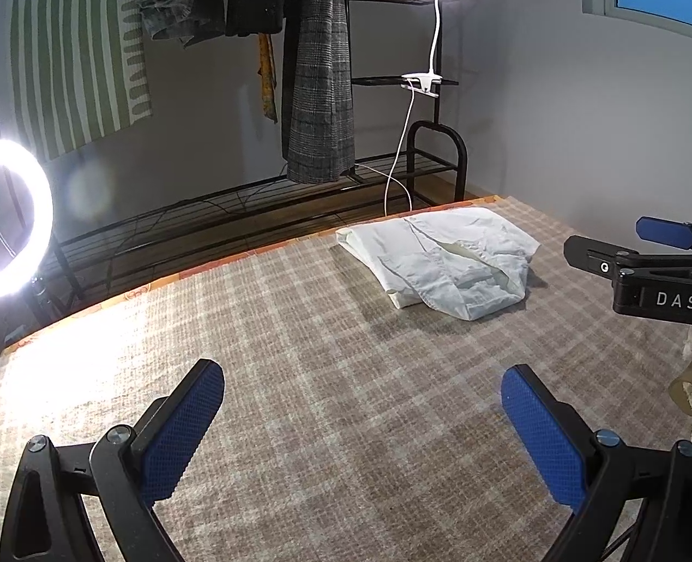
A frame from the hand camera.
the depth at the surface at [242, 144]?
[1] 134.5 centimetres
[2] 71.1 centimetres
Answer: 1
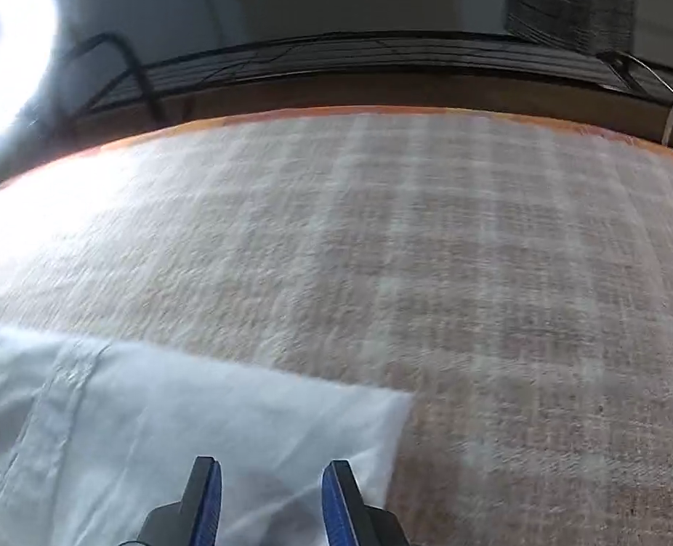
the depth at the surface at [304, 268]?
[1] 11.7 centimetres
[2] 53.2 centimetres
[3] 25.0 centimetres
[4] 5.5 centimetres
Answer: 3
